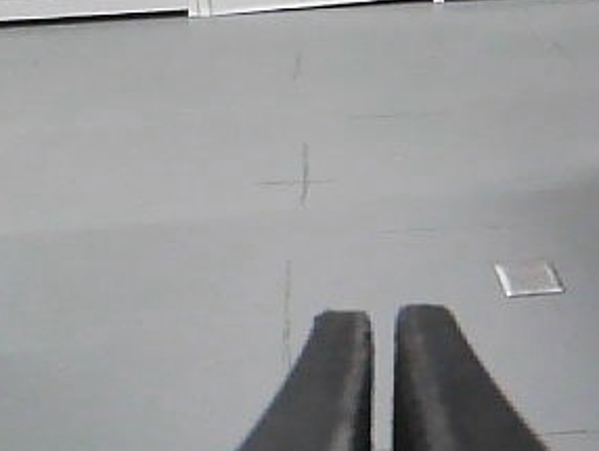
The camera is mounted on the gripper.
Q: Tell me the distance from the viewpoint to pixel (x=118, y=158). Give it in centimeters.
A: 271.9cm
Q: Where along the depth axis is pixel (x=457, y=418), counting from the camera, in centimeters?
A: 9.2cm
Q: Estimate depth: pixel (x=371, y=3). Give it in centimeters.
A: 390.6cm
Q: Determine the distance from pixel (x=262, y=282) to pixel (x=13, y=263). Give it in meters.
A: 0.546m
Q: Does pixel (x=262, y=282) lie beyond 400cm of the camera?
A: No
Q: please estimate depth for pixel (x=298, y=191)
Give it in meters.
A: 2.447m
